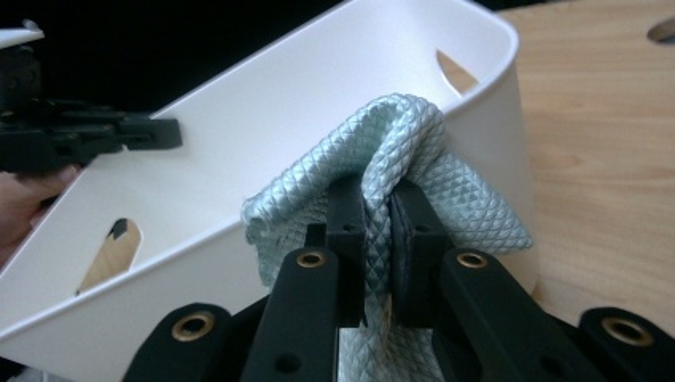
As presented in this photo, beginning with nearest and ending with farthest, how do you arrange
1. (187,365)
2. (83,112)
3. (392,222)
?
(187,365) < (392,222) < (83,112)

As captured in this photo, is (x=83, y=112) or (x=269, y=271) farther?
(x=83, y=112)

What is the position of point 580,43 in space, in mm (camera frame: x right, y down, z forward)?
(235, -142, 332)

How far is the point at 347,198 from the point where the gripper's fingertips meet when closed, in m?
0.02

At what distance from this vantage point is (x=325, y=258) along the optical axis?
7.2cm

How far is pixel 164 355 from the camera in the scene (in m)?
0.05

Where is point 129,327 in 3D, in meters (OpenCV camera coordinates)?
(-0.089, 0.059, 0.148)

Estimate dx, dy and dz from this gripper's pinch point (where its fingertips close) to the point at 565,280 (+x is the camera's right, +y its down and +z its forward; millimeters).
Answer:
(120, 44, 81)

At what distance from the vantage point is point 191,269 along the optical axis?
125mm

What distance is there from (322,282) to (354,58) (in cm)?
23.7

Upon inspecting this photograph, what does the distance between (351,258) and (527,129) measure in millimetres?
267

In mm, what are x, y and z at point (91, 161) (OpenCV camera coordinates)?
(-184, -22, 257)

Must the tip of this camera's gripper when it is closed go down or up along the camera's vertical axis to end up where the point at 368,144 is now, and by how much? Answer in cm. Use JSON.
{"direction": "up", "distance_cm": 2.1}

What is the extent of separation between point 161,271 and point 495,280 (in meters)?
0.11

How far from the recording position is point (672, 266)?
0.576ft

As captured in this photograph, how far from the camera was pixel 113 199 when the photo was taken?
0.902 feet

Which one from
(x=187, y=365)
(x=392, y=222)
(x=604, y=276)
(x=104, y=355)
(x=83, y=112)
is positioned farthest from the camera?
(x=83, y=112)

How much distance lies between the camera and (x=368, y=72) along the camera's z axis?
0.27 meters

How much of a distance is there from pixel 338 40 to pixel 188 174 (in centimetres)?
16.7

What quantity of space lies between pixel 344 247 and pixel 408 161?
3.5cm

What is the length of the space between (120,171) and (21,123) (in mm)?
67

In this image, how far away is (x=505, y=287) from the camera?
63 mm

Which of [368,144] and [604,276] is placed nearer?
[368,144]

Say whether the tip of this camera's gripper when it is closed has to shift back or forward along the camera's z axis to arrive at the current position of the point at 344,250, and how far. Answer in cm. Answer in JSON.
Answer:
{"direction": "back", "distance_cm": 3.5}

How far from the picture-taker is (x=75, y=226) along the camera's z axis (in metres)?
0.25

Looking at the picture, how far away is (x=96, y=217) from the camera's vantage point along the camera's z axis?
0.858 ft

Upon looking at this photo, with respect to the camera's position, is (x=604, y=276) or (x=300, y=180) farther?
(x=604, y=276)
